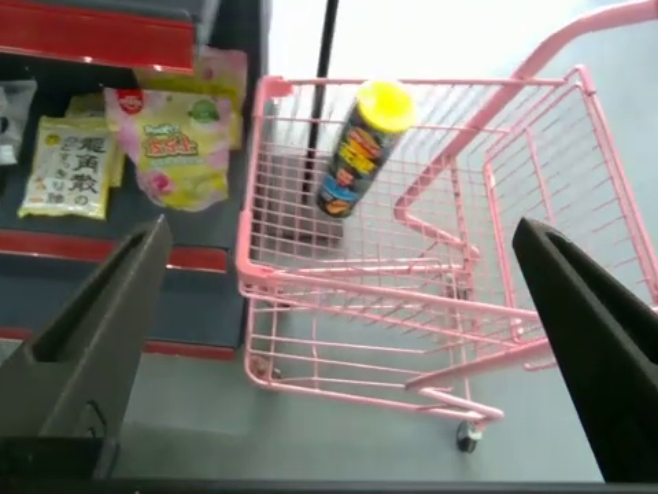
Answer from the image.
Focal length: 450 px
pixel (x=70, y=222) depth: 694 mm
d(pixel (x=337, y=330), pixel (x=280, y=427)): 287 mm
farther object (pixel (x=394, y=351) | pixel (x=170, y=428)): pixel (x=394, y=351)
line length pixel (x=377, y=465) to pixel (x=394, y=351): 282 mm
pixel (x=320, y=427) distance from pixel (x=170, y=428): 361 mm
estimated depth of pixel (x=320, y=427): 1113 mm
